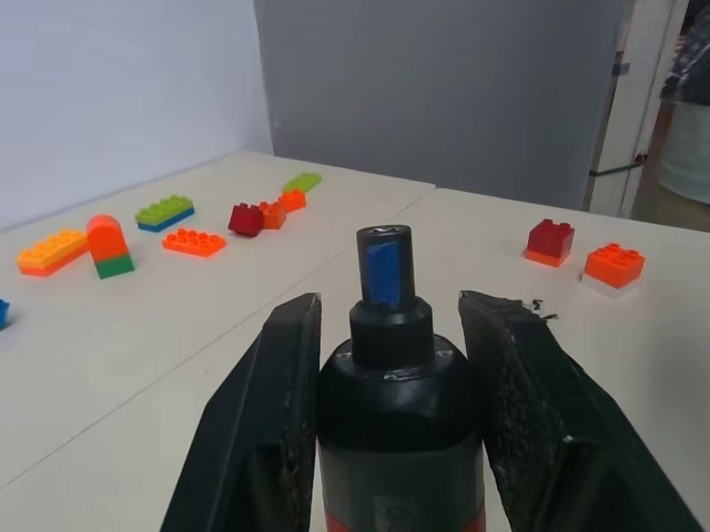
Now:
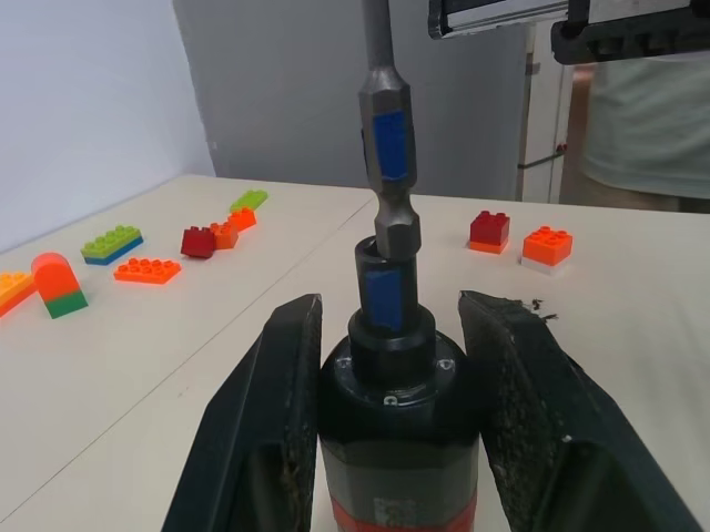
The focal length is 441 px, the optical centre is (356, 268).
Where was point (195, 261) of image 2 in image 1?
[241, 238]
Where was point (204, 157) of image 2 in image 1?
[264, 135]
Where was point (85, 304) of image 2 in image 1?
[132, 268]
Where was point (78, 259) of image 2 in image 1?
[131, 224]
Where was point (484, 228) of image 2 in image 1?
[544, 238]
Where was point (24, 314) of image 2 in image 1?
[76, 271]
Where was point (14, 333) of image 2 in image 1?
[64, 288]
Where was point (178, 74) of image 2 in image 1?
[247, 49]
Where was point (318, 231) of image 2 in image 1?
[368, 221]
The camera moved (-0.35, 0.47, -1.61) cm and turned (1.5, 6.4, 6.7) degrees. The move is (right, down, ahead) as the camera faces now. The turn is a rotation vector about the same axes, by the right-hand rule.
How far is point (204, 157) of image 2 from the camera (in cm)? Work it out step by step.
Match in image 1: (264, 135)
Lens distortion: small
With the camera's turn undone = (264, 135) rotated by (-1.5, -6.4, -6.7) degrees = (197, 158)
Parallax in x = 197 − 204 = -7 px, too small to triangulate
Depth ≈ 78.8 cm
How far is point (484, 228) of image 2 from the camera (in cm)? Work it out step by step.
Match in image 1: (544, 238)
Lens distortion: small
With the camera's turn undone = (544, 238) rotated by (-1.5, -6.4, -6.7) degrees = (484, 232)
Parallax in y = 232 − 228 = 4 px, too small to triangulate
Depth ≈ 40.9 cm
